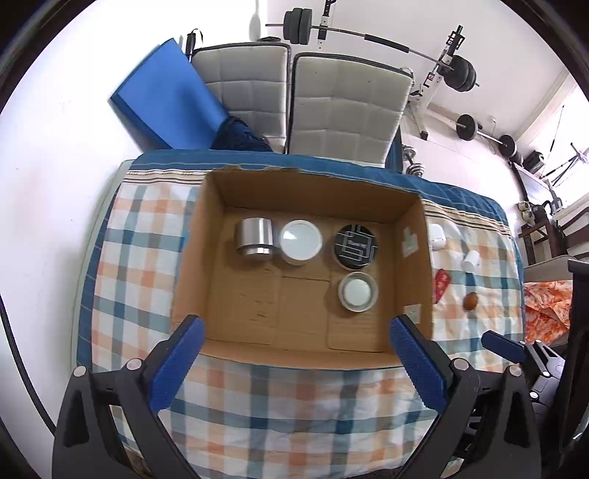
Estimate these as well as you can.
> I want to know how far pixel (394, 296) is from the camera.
0.365 m or so.
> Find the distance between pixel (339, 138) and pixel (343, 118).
Looks like 0.094 m.
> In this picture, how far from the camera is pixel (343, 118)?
Roughly 0.680 m from the viewpoint.
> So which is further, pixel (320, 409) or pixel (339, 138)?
Pixel (339, 138), it's more distant.
